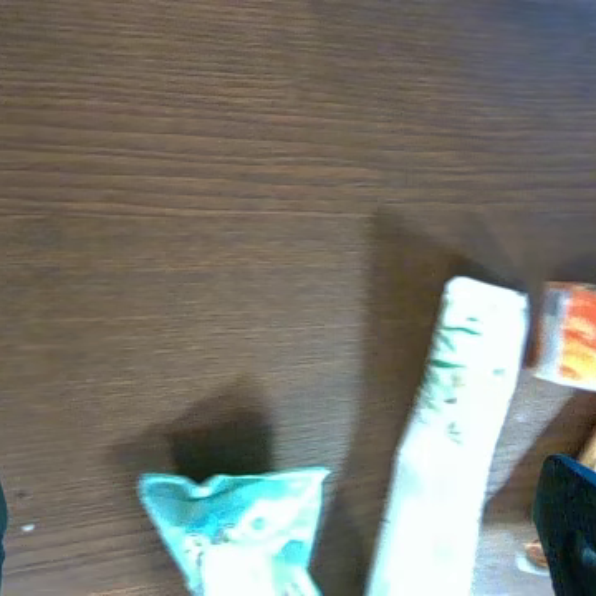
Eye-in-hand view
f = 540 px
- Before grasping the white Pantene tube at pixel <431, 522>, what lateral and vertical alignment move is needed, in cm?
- right: 7.6 centimeters, down: 13.6 centimeters
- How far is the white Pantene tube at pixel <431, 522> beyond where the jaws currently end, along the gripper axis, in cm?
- 11.2 centimeters
